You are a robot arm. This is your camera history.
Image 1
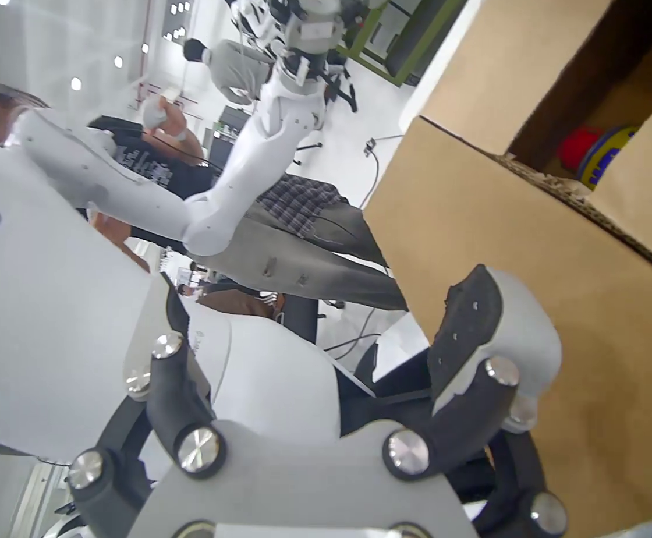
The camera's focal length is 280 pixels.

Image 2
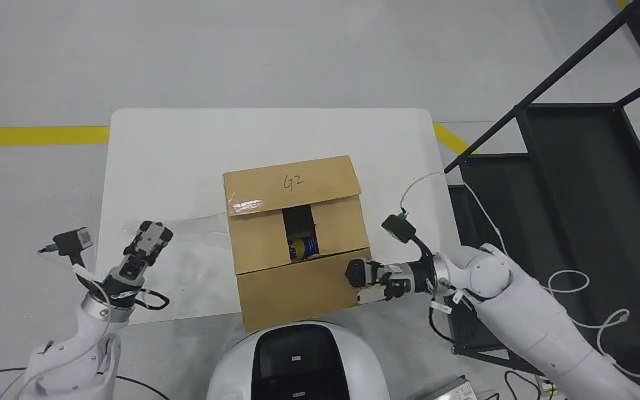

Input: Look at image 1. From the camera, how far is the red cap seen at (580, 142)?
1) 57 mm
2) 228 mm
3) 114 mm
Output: 2) 228 mm
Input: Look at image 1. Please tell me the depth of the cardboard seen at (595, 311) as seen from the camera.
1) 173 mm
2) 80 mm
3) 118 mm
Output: 3) 118 mm
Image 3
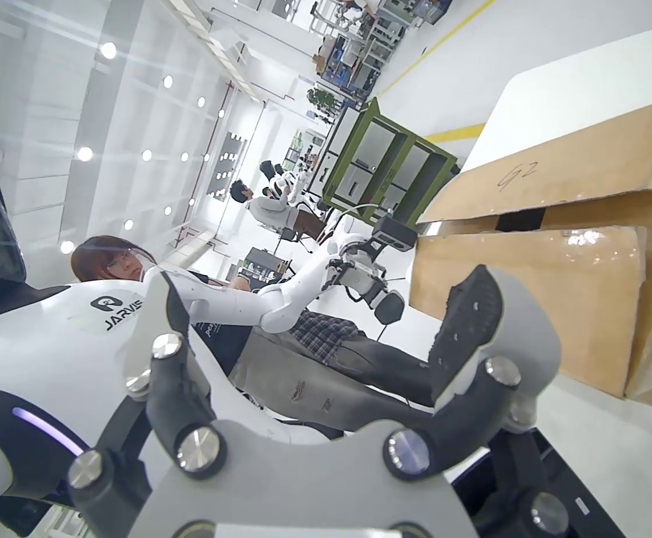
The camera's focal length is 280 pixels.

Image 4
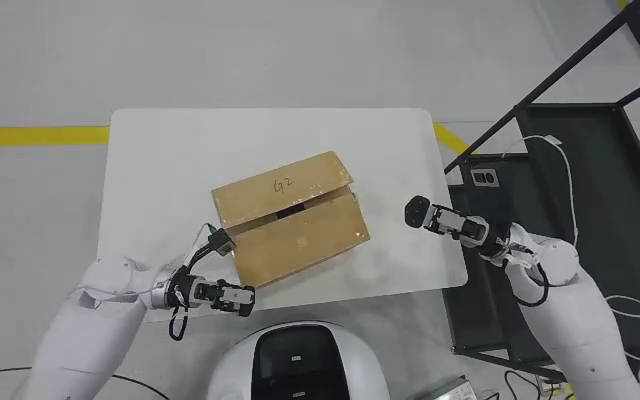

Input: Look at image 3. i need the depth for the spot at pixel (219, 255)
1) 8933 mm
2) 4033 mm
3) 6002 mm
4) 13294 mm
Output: 3) 6002 mm
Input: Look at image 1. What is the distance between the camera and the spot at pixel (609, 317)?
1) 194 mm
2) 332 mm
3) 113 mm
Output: 3) 113 mm
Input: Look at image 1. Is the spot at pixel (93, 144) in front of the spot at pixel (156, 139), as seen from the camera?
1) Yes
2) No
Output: 1) Yes
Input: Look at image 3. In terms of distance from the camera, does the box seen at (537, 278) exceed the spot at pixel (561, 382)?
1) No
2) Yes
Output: 1) No
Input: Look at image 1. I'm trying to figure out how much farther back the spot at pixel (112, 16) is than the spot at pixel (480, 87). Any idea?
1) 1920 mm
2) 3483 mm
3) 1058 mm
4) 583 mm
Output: 2) 3483 mm
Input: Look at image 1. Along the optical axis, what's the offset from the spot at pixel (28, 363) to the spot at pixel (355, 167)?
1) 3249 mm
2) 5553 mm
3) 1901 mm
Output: 3) 1901 mm
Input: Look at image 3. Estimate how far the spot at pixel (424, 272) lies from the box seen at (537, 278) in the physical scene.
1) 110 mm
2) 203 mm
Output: 2) 203 mm
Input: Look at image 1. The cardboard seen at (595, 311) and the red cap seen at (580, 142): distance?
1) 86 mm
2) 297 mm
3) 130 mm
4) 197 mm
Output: 4) 197 mm
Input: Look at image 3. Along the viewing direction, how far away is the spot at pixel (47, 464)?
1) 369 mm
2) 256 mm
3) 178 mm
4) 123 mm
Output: 2) 256 mm
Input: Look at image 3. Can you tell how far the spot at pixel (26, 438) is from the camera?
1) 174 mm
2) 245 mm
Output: 2) 245 mm
